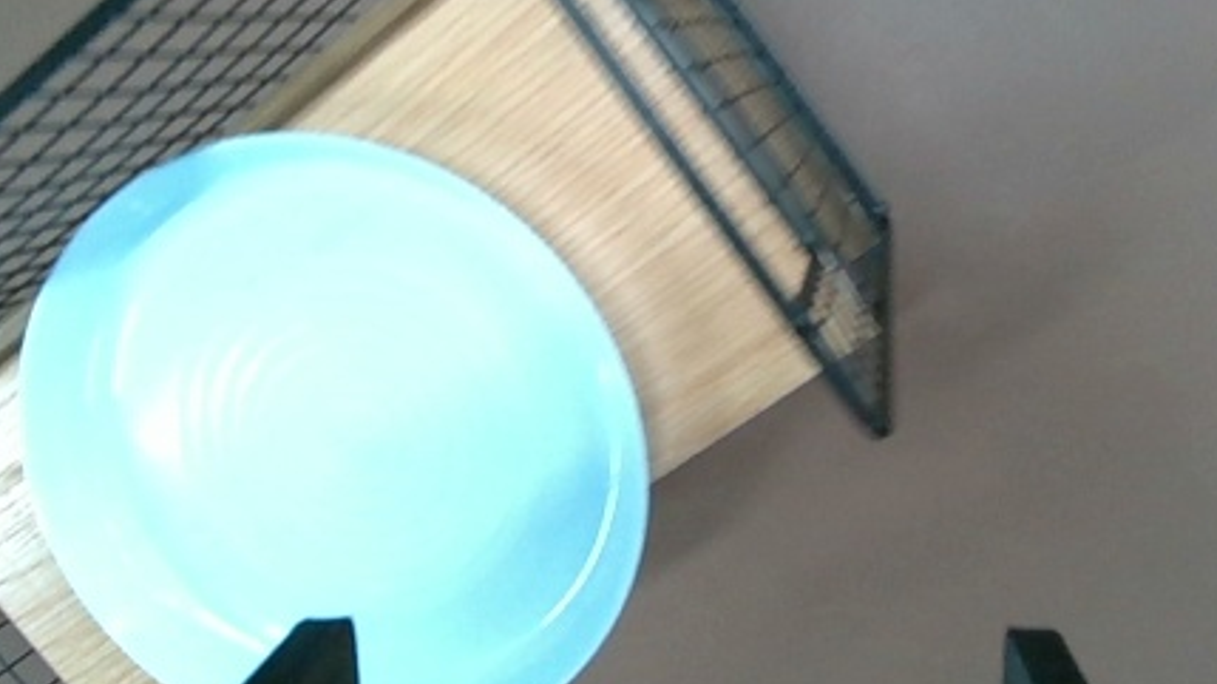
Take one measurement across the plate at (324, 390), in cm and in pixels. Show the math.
Physical size ≈ 18.9 cm
Edge pixels: (23, 354), (646, 526)
Size in the image = sqrt((646 - 23)^2 + (526 - 354)^2) = 646 px
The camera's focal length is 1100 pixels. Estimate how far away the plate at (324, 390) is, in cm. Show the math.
Depth = focal length * physical size / size in the image = 1100 * 18.9 / 646 = 32.2 cm
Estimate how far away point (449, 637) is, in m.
0.334
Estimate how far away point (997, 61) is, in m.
0.440
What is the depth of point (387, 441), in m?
0.323
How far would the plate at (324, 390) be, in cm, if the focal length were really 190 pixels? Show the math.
Depth = focal length * physical size / size in the image = 190 * 18.9 / 646 = 5.6 cm
